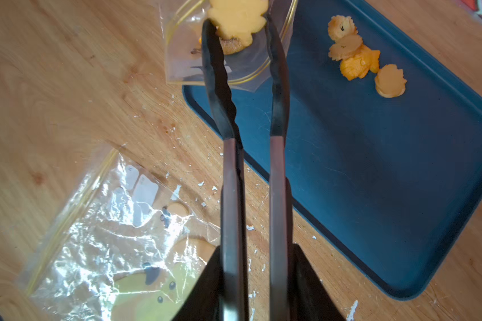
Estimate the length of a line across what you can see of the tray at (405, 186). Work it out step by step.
True size ≈ 27.5 cm
Opposite edges: (300, 213), (430, 54)
Size in pixels = sqrt((430 - 300)^2 + (213 - 54)^2) = 205 px
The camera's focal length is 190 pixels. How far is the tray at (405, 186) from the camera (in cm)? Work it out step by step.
Distance = focal length * true size / size in pixels = 190 * 27.5 / 205 = 25.5 cm
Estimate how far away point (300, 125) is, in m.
0.26
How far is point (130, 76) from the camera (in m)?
0.26
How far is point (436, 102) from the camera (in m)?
0.27
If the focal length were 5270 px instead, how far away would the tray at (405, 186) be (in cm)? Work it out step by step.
Distance = focal length * true size / size in pixels = 5270 * 27.5 / 205 = 707.0 cm
